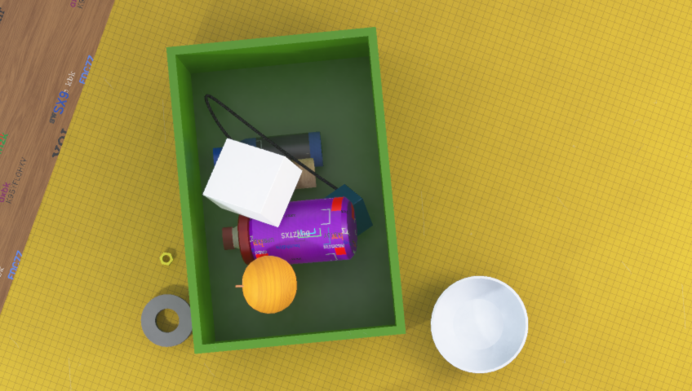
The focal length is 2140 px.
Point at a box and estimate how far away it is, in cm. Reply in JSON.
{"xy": [252, 182], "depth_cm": 262.4}
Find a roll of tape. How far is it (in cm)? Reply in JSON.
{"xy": [153, 327], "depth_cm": 282.6}
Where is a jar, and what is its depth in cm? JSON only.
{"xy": [303, 233], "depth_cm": 265.4}
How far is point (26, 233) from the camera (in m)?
3.633
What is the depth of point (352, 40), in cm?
266.7
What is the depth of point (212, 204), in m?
2.849
